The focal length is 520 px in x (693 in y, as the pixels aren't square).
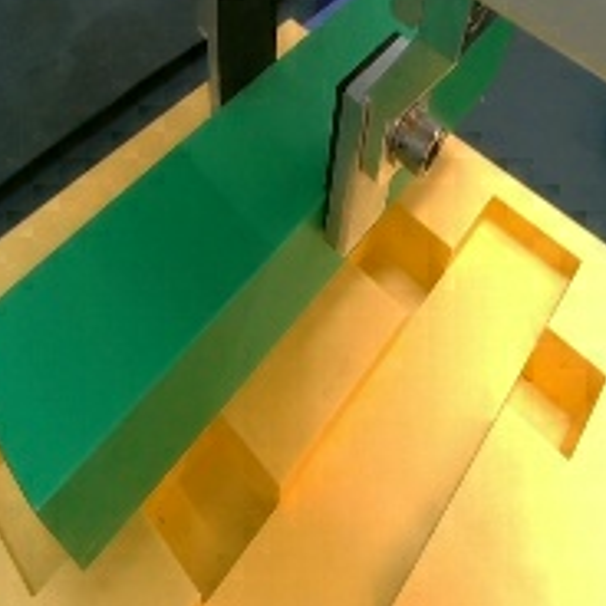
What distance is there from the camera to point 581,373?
19.8cm

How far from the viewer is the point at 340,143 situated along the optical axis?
0.373 ft

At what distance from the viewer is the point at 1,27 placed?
0.869 feet

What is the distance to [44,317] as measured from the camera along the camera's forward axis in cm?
10.5

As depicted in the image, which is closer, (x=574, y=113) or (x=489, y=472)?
(x=489, y=472)

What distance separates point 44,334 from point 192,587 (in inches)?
2.85

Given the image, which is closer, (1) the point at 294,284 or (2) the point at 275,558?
(1) the point at 294,284

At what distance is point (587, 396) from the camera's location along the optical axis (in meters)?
0.200

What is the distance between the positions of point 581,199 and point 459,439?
18.6 cm

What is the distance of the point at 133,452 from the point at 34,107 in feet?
0.775

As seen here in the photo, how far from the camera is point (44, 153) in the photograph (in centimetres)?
29.2

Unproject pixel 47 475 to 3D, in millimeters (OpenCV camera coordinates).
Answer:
(-47, 24, 92)

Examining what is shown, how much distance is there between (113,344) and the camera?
0.105m

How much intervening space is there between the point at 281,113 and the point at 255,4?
2.4 cm

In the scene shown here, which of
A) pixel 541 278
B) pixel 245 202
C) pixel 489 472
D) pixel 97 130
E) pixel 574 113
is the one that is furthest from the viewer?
pixel 574 113

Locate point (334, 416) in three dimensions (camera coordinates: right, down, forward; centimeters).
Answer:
(1.0, 2.8, 17.5)

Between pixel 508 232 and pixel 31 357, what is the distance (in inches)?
7.75

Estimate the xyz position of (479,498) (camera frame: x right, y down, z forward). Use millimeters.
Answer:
(54, 45, 166)

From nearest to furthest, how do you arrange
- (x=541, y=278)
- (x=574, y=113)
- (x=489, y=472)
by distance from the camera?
(x=489, y=472), (x=541, y=278), (x=574, y=113)

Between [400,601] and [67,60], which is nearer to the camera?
[400,601]

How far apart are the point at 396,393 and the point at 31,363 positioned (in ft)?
0.416

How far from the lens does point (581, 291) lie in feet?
0.682

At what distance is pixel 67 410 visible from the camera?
9.8cm
